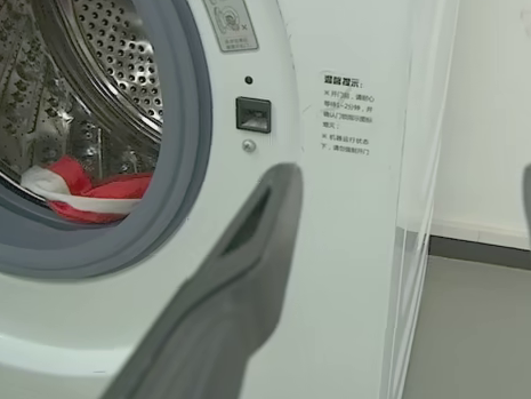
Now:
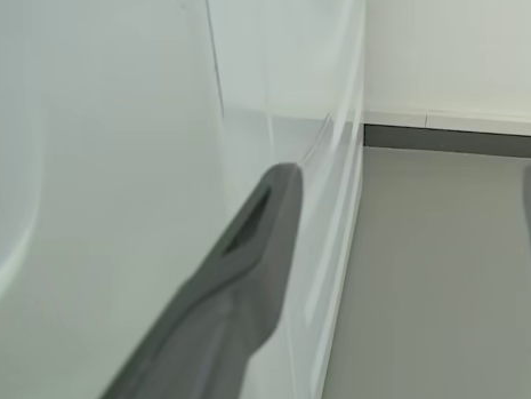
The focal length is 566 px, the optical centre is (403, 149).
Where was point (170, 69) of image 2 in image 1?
[374, 199]
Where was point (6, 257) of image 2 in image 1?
hidden
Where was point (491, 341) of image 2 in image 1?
out of view
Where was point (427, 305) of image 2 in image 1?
out of view
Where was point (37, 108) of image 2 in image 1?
hidden
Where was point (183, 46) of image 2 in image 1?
[384, 187]
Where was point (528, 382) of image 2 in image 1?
out of view
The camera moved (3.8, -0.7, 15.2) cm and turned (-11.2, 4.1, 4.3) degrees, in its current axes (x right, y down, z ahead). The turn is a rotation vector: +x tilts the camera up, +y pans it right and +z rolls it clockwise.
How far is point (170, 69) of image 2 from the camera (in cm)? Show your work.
In image 1: (374, 199)
Lens distortion: small
With the camera's turn undone = (374, 199) rotated by (11.2, -4.1, -4.3) degrees = (333, 92)
Parallax in x = 333 - 170 = 163 px
Pixels from centre = 333 - 403 = -70 px
Depth = (focal length * move right - pixels from centre * move ahead) / parallax = (566 * 3.8 - (-70) * 15.2) / 163 = (2150.8 - (-1064)) / 163 = 3214.8 / 163 = 19.7 cm
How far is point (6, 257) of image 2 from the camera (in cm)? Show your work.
In image 1: hidden, so can't triangulate
Estimated depth ≈ 27.6 cm
